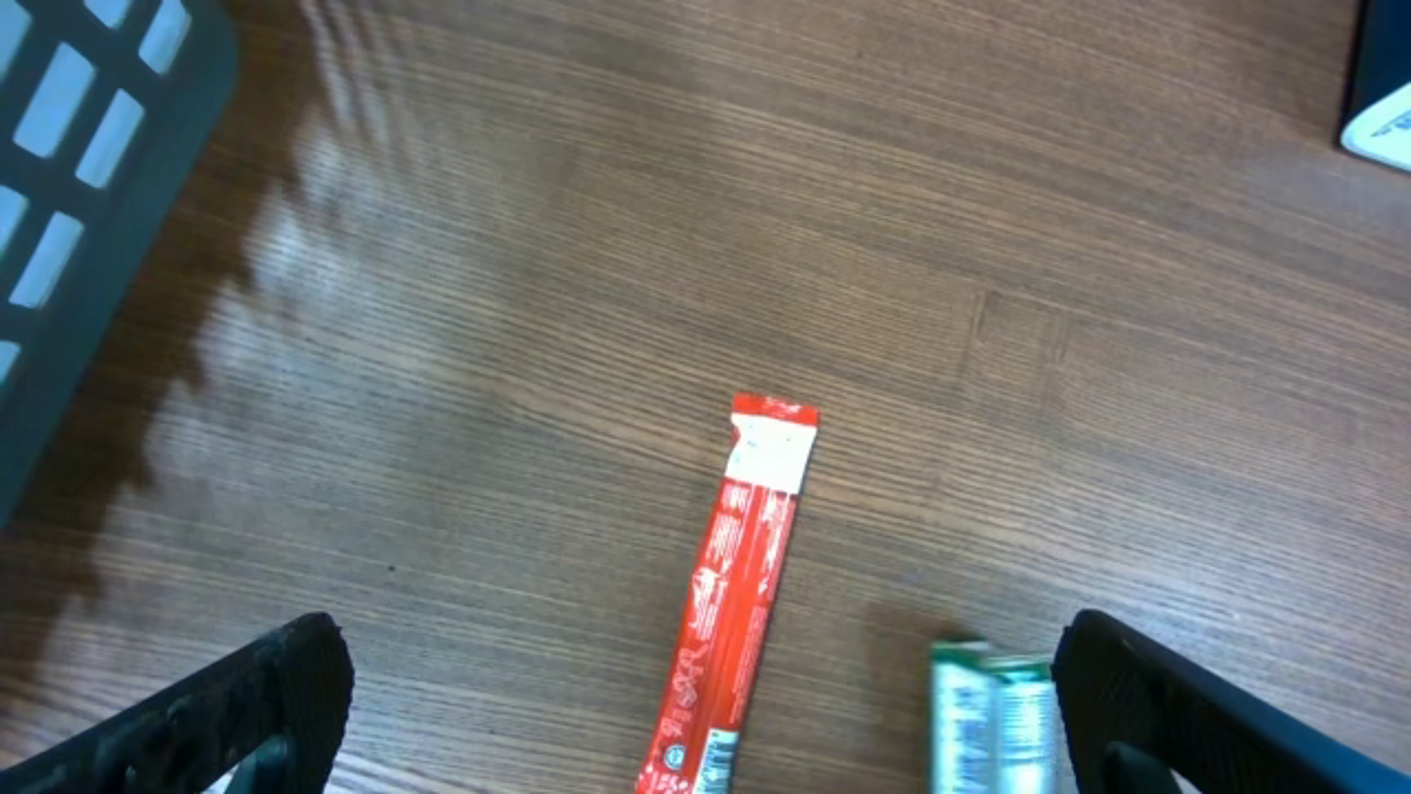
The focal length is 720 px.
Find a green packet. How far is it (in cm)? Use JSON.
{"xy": [993, 691], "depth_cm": 23.1}
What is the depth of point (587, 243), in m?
0.260
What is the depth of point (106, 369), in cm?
23.5
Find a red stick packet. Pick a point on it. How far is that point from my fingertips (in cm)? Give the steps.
Where the fingertips would meet: pixel (699, 652), depth ≈ 9.5 cm
Red stick packet: pixel (777, 426), depth ≈ 25.3 cm
Forward = object depth - fingertip depth = 25.3 - 9.5 = 15.8 cm
Right of the fingertips ≈ 2.6 cm
Down from the fingertips ≈ -2.4 cm
Straight-line distance = √(forward² + right² + down²) = √(15.8² + 2.6² + (-2.4)²) = 16.2 cm
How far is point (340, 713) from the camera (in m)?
0.094
